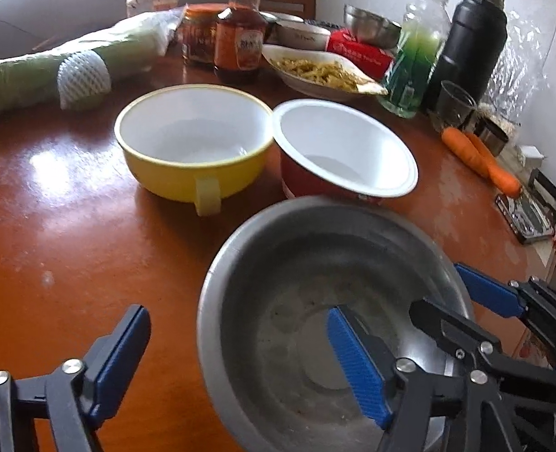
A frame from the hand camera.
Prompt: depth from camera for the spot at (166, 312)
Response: 13.6cm

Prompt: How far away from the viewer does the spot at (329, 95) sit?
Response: 32.4cm

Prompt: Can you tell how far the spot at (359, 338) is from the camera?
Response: 8.8cm

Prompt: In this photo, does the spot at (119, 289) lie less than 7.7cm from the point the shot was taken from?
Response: No

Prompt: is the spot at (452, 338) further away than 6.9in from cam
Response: No

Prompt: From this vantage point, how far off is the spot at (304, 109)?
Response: 20.3cm

